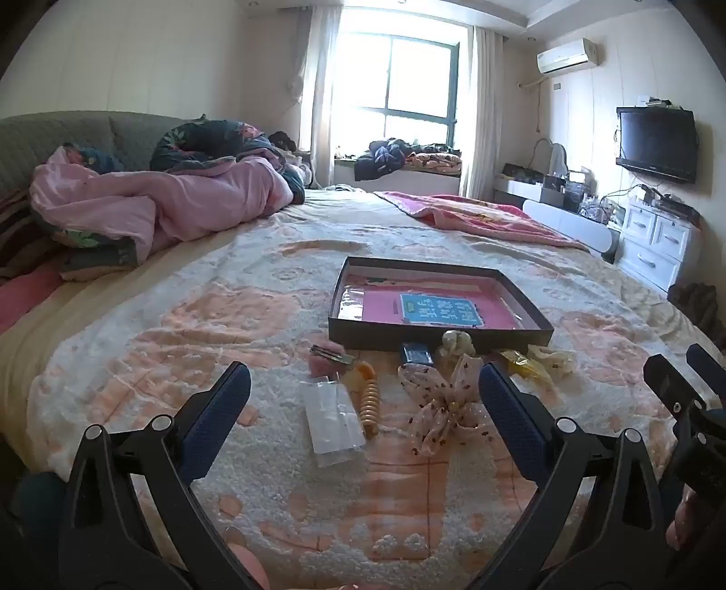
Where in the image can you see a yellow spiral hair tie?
(369, 397)

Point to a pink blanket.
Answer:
(490, 213)

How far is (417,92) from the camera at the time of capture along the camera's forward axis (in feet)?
9.534

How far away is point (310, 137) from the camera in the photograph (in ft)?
8.054

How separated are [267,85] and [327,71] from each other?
682mm

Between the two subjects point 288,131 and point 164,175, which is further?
point 288,131

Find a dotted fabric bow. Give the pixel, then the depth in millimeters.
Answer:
[442,406], 213 millimeters

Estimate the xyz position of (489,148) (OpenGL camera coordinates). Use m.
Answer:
(1.396, 1.544, -2.569)

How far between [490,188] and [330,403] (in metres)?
3.209

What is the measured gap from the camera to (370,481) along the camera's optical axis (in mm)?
171

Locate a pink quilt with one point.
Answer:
(159, 204)

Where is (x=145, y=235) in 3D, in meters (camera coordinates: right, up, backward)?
(-0.539, 0.134, -0.535)

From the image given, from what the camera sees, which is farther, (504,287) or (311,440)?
(504,287)

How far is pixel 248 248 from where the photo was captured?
0.629 meters

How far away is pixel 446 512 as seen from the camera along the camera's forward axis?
5.71 inches

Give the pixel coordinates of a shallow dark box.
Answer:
[435,338]

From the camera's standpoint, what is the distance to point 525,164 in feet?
8.746

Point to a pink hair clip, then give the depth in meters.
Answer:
(327,356), 0.266 meters

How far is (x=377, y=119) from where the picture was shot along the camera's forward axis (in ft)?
9.734

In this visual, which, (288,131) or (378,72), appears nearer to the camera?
(288,131)

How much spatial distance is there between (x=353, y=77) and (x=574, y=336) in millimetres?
3627

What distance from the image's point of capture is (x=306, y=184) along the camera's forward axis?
2302 mm

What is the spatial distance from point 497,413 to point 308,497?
0.150 metres
